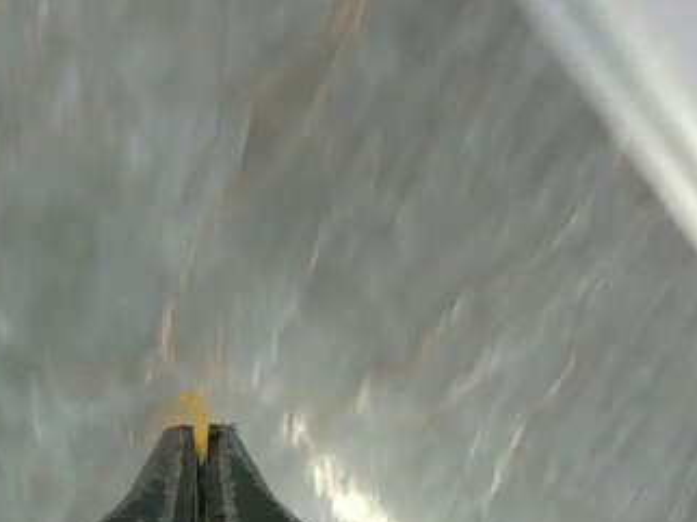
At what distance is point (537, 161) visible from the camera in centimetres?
29.6

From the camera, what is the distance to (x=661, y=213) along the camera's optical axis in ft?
0.997

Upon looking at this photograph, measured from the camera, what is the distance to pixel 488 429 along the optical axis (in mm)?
288

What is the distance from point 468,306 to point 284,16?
112mm

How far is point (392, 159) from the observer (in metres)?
0.287

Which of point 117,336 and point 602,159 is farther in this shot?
point 602,159

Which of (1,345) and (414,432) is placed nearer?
(1,345)

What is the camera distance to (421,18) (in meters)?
0.292

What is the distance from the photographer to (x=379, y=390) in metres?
0.282

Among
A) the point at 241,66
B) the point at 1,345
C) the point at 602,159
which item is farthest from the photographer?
the point at 602,159

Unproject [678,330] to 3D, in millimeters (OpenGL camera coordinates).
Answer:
(109, -24, -302)

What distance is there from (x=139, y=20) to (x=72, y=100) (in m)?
0.034

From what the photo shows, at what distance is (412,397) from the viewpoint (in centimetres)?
28.4

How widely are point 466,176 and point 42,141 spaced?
0.139m

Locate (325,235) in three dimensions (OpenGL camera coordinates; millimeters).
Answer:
(-8, 8, -281)

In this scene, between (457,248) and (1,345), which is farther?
(457,248)

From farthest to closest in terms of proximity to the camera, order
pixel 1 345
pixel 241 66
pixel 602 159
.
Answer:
pixel 602 159 → pixel 241 66 → pixel 1 345

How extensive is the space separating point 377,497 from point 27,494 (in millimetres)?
116

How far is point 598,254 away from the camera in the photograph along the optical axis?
0.299 meters

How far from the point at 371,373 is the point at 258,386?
3.7 centimetres

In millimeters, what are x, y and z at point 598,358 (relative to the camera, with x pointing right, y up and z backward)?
(82, -33, -297)

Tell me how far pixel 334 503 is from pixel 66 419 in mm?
93

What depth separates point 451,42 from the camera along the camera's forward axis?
0.962 ft
